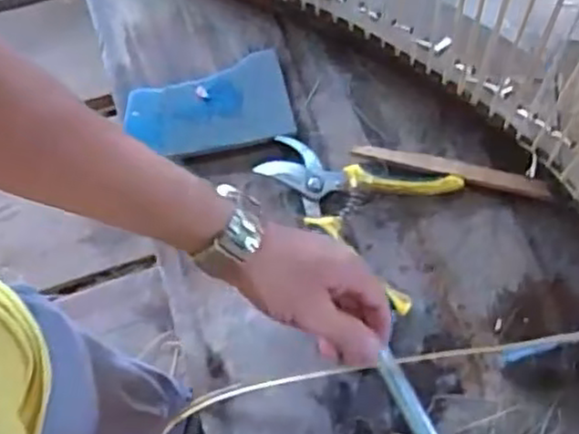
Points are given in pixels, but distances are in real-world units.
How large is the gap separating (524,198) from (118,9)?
440 mm

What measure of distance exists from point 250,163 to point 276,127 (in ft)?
0.141

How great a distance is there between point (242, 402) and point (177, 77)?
0.307m

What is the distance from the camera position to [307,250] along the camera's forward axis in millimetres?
463

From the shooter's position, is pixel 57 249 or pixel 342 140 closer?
pixel 342 140

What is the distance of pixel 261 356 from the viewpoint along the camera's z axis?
604 mm

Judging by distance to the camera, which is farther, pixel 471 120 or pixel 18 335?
pixel 471 120

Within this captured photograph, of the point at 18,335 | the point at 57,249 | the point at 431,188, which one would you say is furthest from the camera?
the point at 57,249

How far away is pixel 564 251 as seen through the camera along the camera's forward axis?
2.024 feet

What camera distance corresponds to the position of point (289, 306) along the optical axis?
0.464m

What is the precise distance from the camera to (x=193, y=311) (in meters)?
0.613

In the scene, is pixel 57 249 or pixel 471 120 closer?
pixel 471 120

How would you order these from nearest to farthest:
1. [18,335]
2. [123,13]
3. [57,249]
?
[18,335] < [123,13] < [57,249]

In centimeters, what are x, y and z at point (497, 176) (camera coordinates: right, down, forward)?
(19.0, -3.7, 62.5)

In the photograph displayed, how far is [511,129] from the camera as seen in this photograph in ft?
2.084

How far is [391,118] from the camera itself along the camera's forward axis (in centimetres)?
66.5

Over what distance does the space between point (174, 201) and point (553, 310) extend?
36.5cm

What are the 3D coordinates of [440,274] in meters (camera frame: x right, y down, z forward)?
(0.136, 0.052, 0.616)

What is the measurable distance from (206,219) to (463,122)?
12.55 inches

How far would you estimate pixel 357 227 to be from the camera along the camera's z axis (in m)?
0.632

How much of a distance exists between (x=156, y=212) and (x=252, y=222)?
62 mm

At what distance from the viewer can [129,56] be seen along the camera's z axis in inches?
27.47

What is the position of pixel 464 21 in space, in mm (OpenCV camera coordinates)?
(160, -179, 625)
